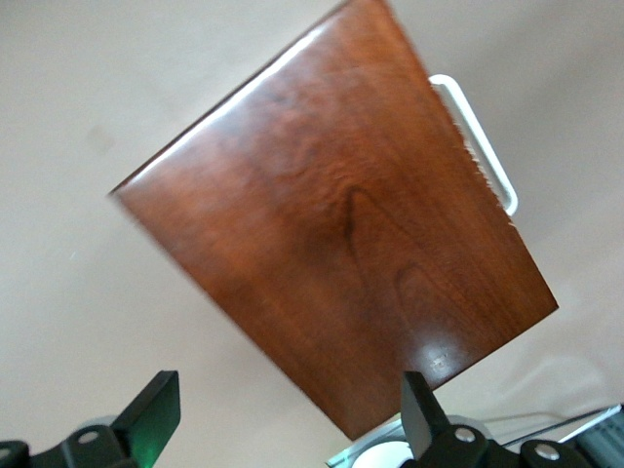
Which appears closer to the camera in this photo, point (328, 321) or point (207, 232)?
point (207, 232)

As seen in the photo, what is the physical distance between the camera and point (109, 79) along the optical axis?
0.46m

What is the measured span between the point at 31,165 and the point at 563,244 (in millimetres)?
764

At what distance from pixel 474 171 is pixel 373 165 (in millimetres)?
88

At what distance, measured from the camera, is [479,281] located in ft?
1.16

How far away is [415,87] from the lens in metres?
0.29

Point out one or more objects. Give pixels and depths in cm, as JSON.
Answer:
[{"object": "handle", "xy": [480, 142], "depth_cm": 51.7}]

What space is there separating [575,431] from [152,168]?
2.841 feet

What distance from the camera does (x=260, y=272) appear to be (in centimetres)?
33.1

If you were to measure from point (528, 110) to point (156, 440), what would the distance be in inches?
22.60

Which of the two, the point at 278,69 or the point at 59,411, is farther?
the point at 59,411

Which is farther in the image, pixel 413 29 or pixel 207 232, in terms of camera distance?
pixel 413 29

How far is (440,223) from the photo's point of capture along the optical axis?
333 mm

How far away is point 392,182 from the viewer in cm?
31.7

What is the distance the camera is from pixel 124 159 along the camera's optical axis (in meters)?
0.49

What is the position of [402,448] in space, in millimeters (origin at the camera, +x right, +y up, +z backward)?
(154, -371, -663)

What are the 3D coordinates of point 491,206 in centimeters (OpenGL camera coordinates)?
(15.6, 2.8, -33.2)

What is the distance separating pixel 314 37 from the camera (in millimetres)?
278
